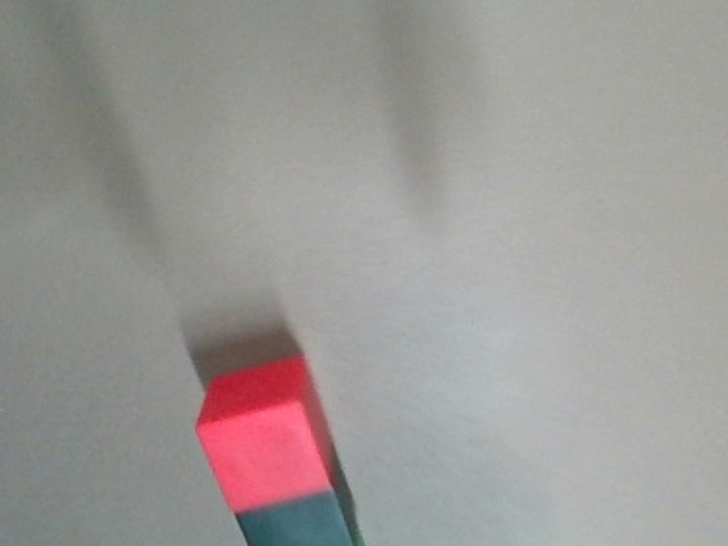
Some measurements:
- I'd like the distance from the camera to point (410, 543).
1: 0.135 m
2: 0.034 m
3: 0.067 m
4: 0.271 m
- 4
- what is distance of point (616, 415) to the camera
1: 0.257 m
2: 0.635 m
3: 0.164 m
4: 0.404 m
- 1
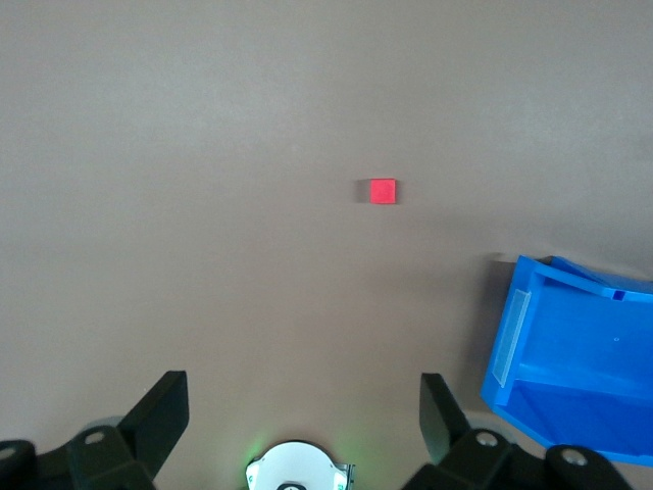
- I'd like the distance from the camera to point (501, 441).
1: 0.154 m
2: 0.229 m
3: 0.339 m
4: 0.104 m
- 4
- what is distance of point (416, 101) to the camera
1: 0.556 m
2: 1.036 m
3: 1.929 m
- 1
